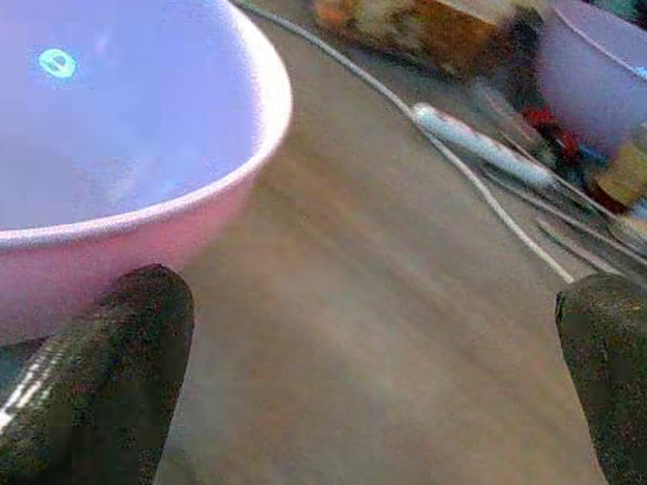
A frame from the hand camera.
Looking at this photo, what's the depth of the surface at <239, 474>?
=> 12.2 centimetres.
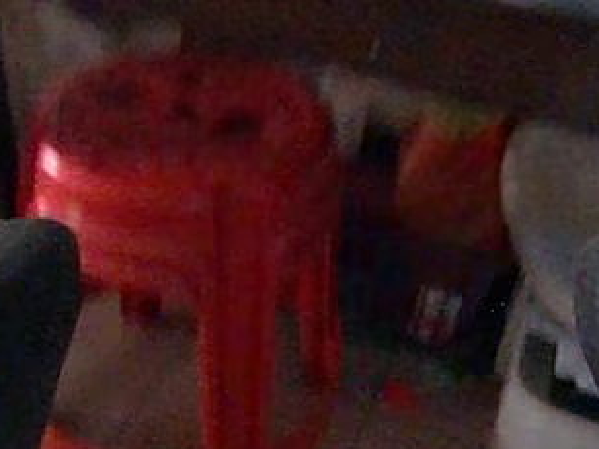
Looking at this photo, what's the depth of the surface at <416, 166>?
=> 103.0 centimetres.
